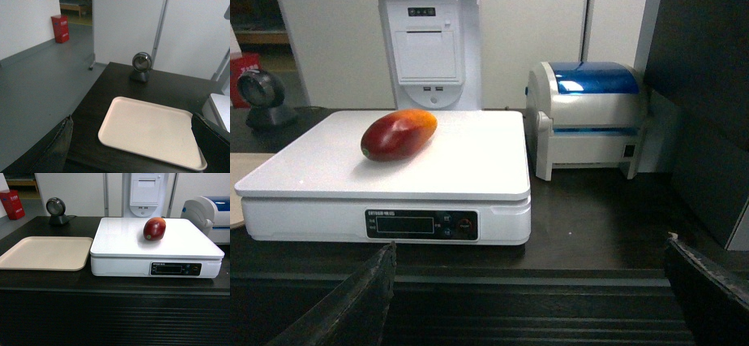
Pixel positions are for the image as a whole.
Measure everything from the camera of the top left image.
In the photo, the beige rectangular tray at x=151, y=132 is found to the right of the gripper.
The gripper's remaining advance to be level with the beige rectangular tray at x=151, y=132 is 0.248 meters.
